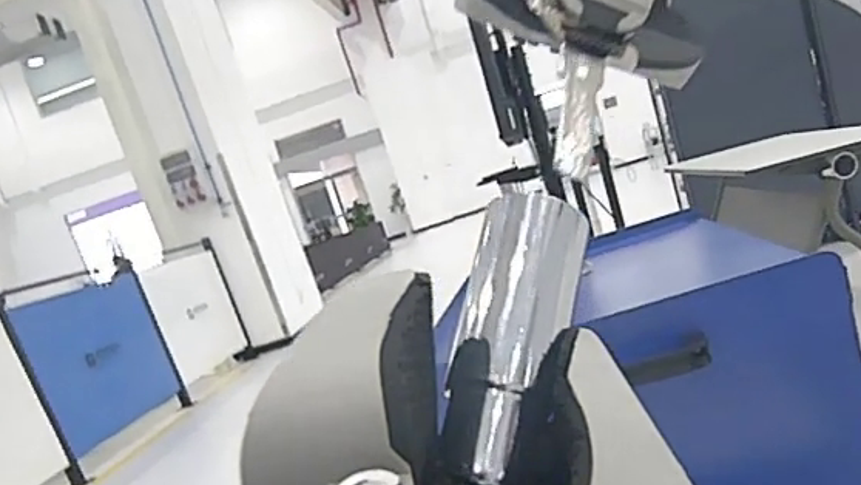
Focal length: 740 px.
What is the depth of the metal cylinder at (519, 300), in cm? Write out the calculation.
True span: about 5.0 cm
Edges: (473, 481), (547, 195)
Span in the image = sqrt((547 - 473)^2 + (481 - 195)^2) = 295 px
Depth = focal length * true span / span in the image = 740 * 5.0 / 295 = 12.5 cm
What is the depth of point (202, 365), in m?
5.862
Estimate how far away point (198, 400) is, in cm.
547.1
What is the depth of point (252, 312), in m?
6.478
